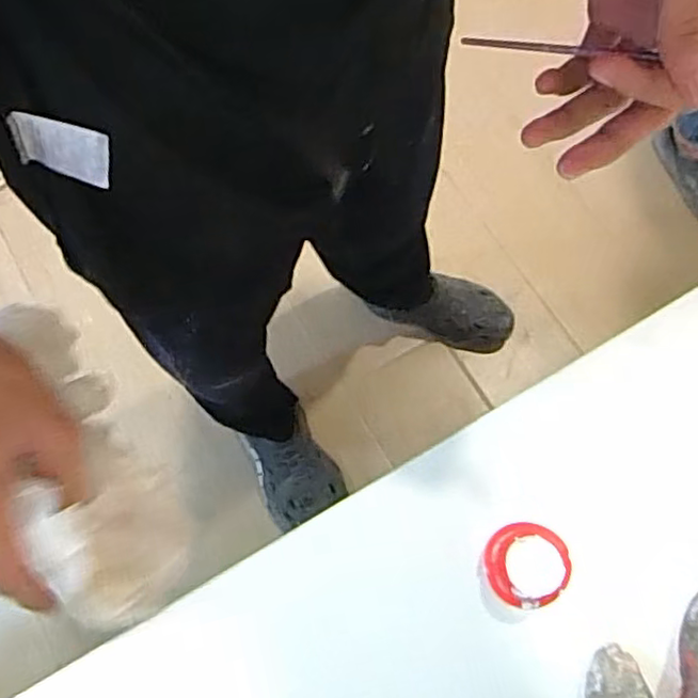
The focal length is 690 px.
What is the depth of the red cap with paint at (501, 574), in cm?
35.8
